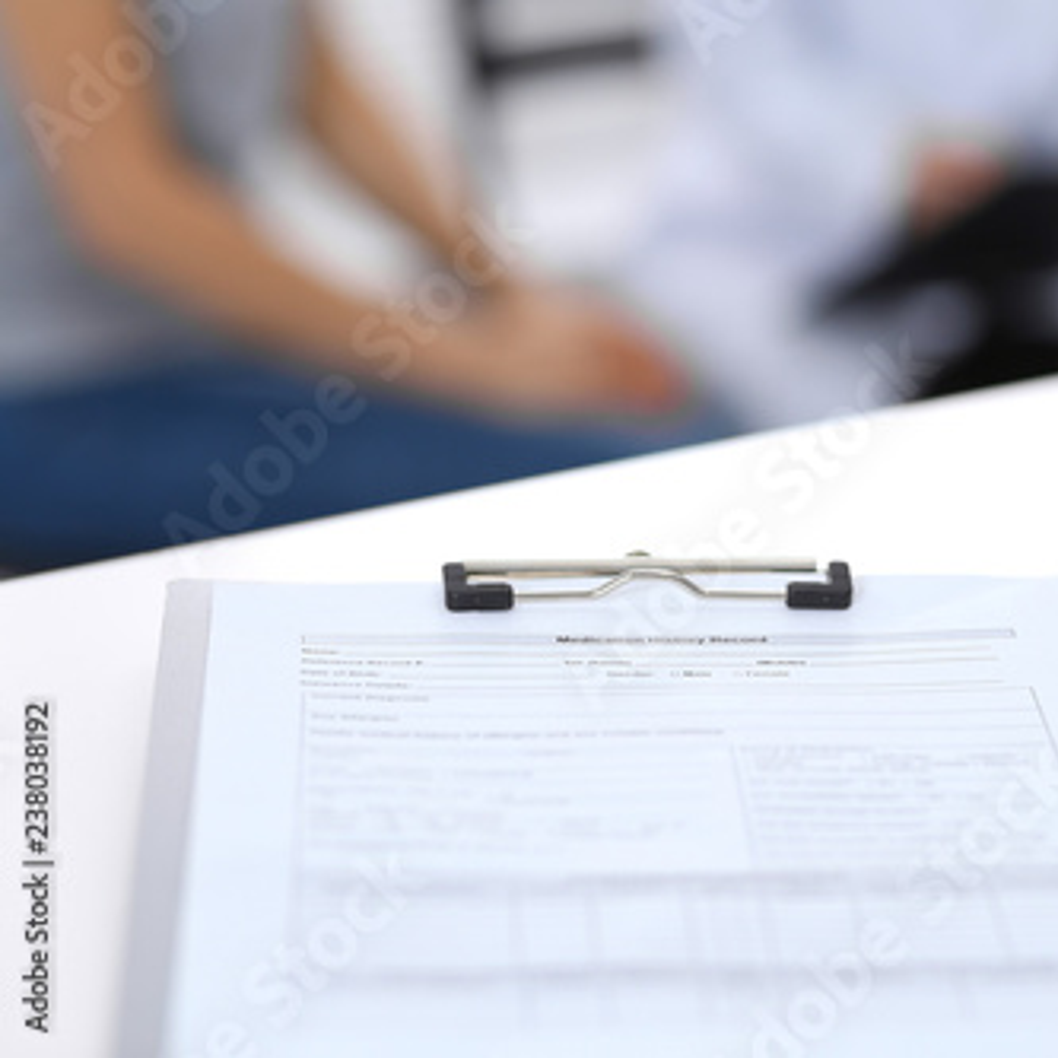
Relative to the camera, the metal clip on clipboard at [640, 570] sits at a depth of 91.9 centimeters.
The camera sees the point at [4, 910] at a depth of 80.3 centimeters.
The scene depth at the point at [888, 751] is 84.3 centimeters.
A string stretched from the metal clip on clipboard at [640, 570] to the point at [55, 630] would measure 15.5 centimeters.
